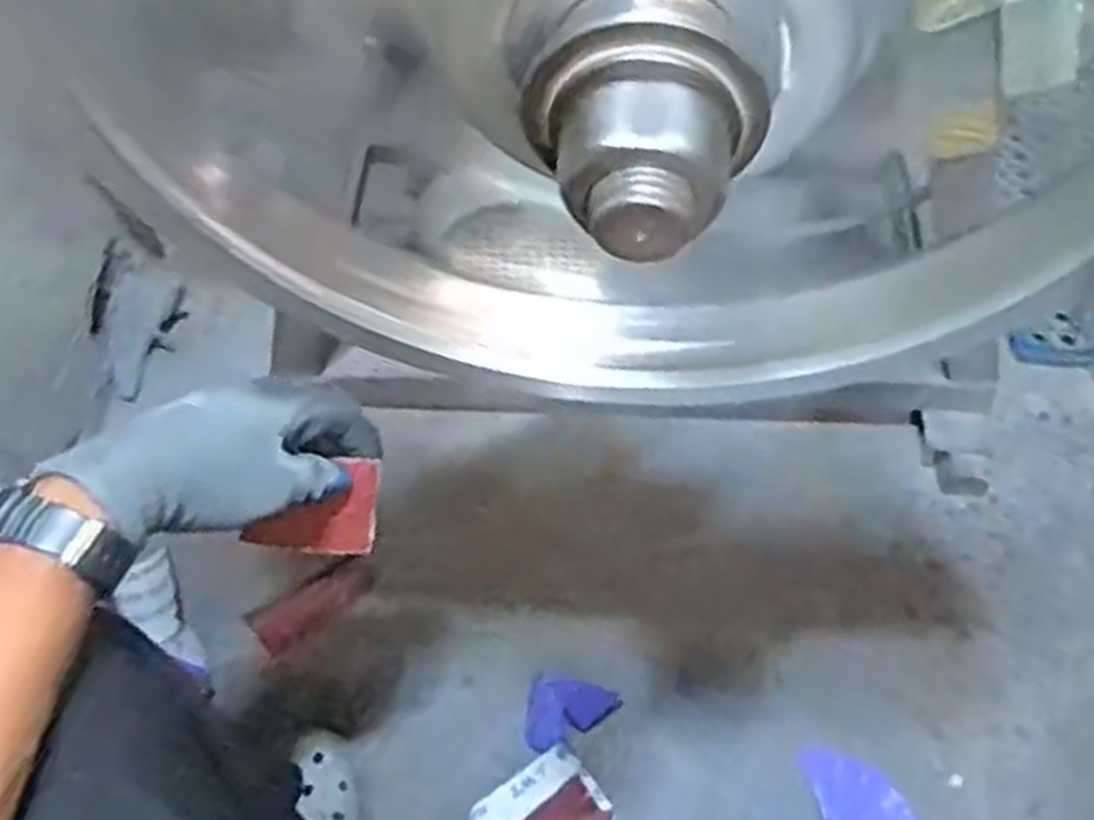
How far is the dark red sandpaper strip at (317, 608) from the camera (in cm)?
90.0
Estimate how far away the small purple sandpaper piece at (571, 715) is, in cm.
87.4
